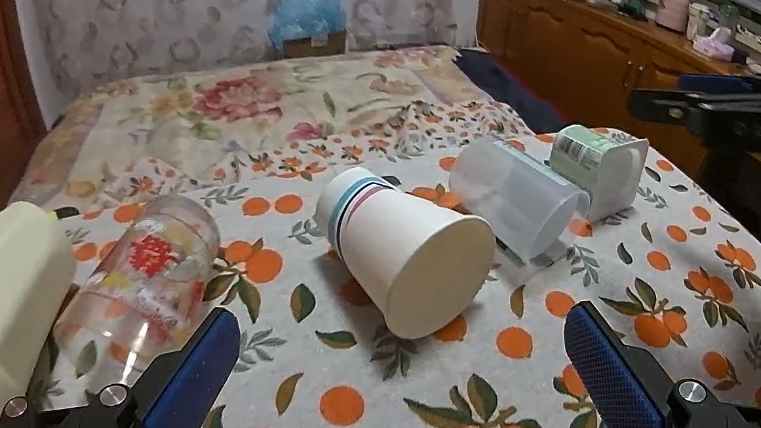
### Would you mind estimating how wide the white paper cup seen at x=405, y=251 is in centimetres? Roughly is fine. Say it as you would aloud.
Six centimetres.

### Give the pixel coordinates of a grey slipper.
No grey slipper in view.

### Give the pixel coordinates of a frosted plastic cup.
x=513, y=202

